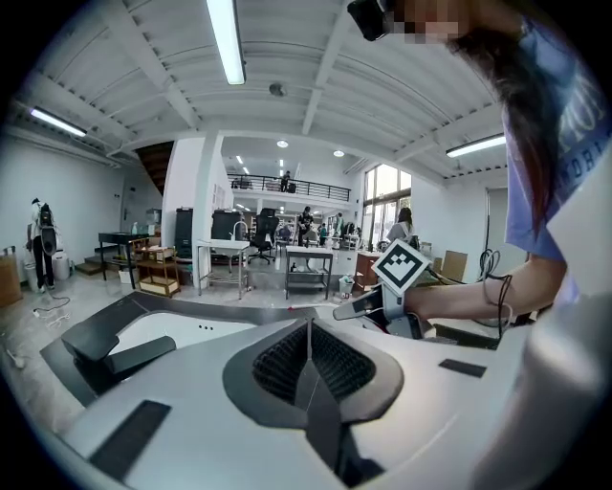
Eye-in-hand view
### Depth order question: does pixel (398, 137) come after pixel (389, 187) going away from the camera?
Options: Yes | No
No

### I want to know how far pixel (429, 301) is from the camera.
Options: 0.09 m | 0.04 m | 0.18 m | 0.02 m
0.18 m

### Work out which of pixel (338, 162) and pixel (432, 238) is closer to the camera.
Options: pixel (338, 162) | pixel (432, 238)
pixel (432, 238)

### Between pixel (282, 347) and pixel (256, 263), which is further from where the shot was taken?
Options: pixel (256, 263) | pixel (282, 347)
pixel (256, 263)

